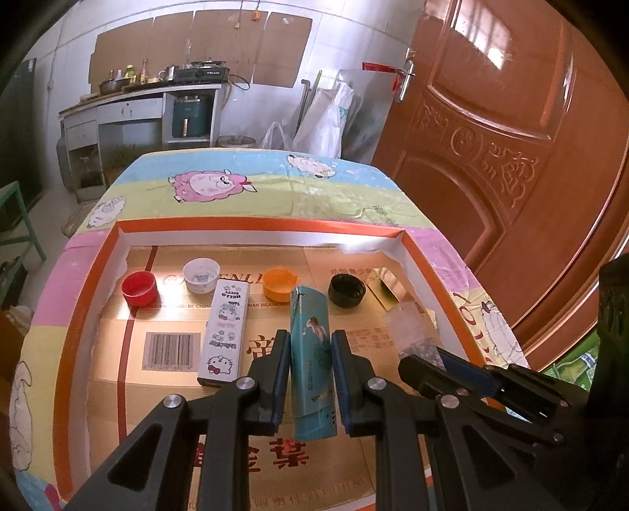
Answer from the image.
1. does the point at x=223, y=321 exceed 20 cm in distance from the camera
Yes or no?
No.
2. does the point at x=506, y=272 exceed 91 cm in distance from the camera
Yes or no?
No.
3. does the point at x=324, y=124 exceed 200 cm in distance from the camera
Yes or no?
No.
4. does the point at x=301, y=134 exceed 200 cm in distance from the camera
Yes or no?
No.
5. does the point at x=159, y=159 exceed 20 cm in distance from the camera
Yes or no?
Yes.
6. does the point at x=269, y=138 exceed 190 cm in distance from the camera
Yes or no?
No.
